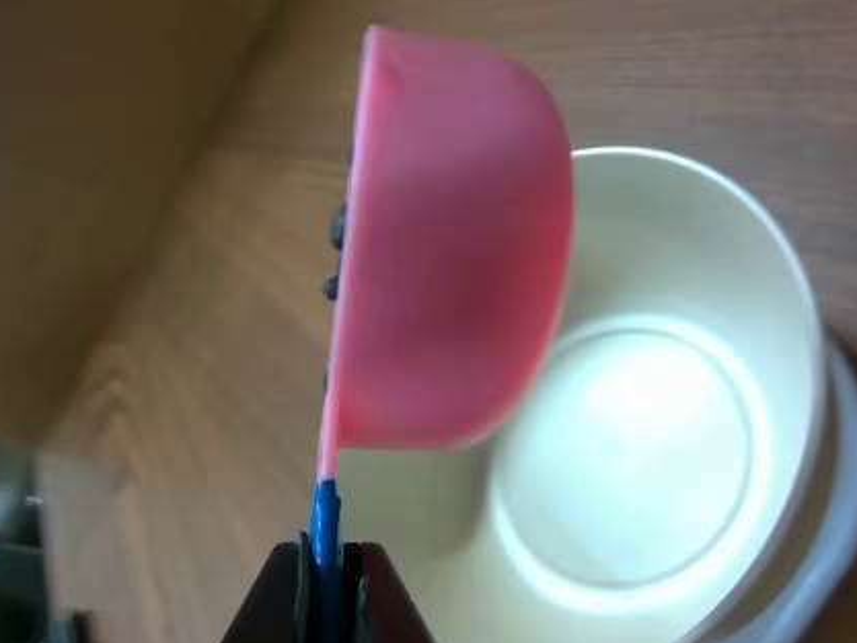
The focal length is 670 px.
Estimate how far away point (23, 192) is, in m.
0.830
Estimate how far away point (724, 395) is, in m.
0.209
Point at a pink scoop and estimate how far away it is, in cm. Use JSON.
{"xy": [459, 179], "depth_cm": 9.1}
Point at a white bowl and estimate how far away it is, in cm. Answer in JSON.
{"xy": [578, 535], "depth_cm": 23.2}
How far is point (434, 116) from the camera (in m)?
0.094
